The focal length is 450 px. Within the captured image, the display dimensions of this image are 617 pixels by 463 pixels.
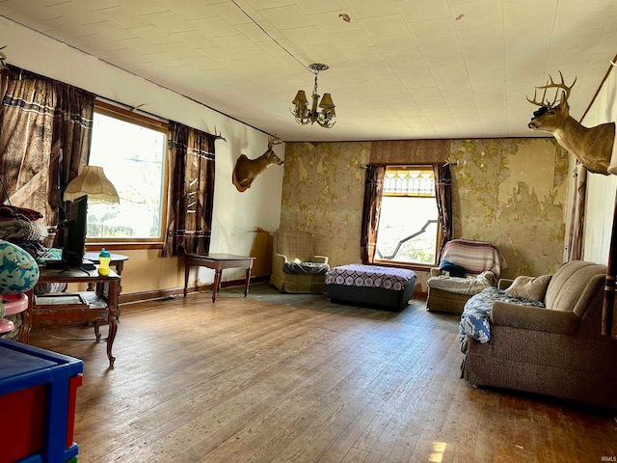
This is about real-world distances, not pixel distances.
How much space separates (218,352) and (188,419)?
1232 mm

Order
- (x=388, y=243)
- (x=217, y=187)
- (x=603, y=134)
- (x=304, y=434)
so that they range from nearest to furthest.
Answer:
(x=304, y=434)
(x=603, y=134)
(x=217, y=187)
(x=388, y=243)

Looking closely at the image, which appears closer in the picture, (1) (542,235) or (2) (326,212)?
(1) (542,235)

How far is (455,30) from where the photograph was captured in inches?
135

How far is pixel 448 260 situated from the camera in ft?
22.1

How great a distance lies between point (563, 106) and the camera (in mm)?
3811

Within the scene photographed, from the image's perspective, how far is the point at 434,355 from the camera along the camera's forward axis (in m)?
4.01

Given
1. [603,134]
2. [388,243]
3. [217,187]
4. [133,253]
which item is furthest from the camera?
[388,243]

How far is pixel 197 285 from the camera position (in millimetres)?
6449

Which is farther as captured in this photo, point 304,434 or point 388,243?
point 388,243

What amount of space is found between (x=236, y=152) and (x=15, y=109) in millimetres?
3441

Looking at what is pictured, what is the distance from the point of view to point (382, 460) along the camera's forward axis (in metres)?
2.13

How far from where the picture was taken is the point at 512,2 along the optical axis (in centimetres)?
299

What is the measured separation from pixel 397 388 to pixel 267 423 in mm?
1081

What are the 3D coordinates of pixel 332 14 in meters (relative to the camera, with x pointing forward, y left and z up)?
(3.35, -0.18, 1.60)

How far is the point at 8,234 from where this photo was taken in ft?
7.86

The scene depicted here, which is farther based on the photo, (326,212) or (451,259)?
(326,212)

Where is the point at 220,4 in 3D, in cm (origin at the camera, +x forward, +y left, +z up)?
(334, 65, 168)

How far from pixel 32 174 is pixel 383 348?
3593 mm

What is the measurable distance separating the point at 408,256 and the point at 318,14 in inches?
201

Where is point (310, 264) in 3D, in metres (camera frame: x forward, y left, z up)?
(7.14, -0.04, -0.53)

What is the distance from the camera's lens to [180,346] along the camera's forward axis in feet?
12.4

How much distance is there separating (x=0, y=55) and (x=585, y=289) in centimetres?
482
